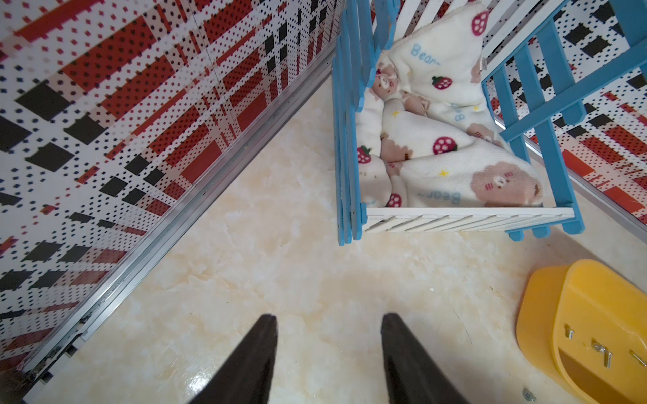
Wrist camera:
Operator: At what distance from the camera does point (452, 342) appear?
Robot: 32.0 cm
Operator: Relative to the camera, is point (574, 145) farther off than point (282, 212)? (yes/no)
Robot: yes
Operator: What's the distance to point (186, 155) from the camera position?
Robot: 31.2 cm
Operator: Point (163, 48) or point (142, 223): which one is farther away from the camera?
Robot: point (142, 223)
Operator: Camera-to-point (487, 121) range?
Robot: 37.8 cm
